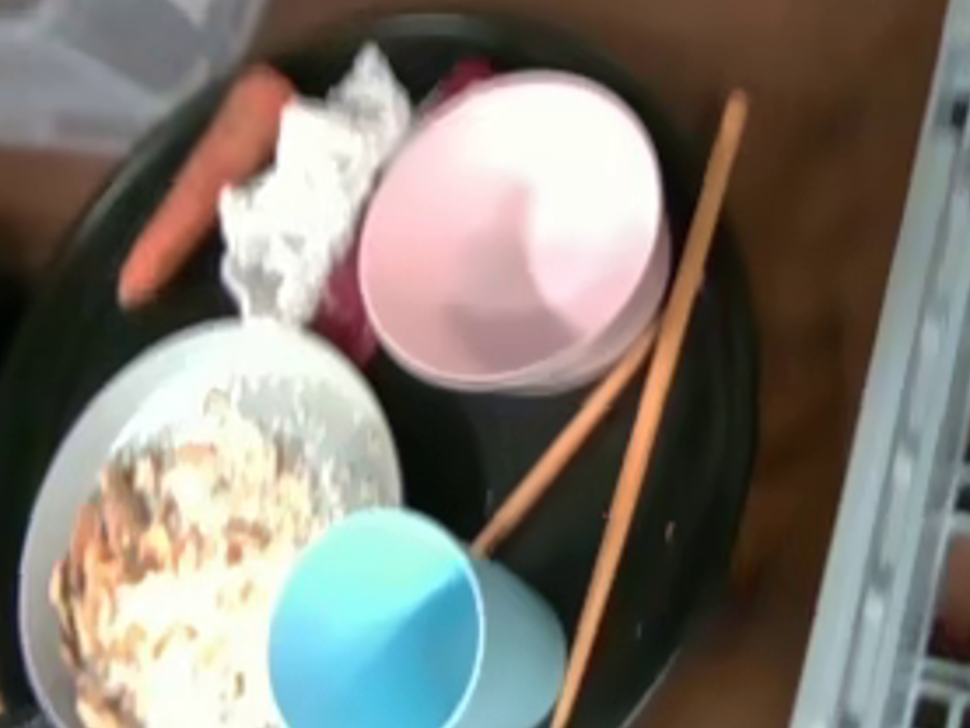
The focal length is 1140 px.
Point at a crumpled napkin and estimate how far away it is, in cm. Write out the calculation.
Position in the image: (302, 190)
Opposite edges: (241, 313), (368, 48)
Size in the image = sqrt((368 - 241)^2 + (313 - 48)^2) = 294 px
Physical size ≈ 13.5 cm
Depth = focal length * physical size / size in the image = 1140 * 13.5 / 294 = 52.3 cm
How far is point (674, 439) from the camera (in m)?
0.411
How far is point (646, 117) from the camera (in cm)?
44.7
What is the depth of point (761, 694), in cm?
37.7
